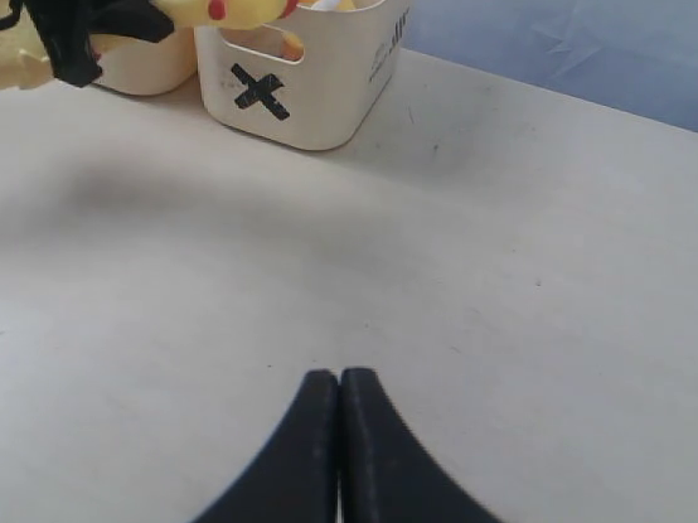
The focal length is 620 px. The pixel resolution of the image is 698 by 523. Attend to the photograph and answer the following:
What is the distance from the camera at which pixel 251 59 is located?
521mm

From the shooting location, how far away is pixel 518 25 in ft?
2.605

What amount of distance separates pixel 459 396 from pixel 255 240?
0.198 meters

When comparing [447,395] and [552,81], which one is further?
[552,81]

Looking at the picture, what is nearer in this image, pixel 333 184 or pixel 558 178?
pixel 333 184

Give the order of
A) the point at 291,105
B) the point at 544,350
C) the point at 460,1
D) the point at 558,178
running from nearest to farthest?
the point at 544,350 < the point at 291,105 < the point at 558,178 < the point at 460,1

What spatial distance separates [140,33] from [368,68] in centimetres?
22.4

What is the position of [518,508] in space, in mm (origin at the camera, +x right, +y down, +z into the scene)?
(98, 143, 368)

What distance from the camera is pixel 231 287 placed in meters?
0.457

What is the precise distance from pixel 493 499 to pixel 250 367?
0.170m

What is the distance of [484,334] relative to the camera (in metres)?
0.454

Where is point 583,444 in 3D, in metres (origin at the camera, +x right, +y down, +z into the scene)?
(0.149, 0.116, 0.401)

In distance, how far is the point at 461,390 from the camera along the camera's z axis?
418mm

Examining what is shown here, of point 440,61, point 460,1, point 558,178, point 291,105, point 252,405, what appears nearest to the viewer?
point 252,405

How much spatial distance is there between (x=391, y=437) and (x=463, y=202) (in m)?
0.484

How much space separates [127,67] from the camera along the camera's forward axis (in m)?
0.581

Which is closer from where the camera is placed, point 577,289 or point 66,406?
point 66,406

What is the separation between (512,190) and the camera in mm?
575

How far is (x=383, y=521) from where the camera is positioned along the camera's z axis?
69mm

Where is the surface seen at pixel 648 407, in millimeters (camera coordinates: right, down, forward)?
(201, 98, 427)

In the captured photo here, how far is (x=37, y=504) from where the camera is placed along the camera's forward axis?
0.338m

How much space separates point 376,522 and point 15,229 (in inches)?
18.95

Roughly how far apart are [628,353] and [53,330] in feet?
1.316
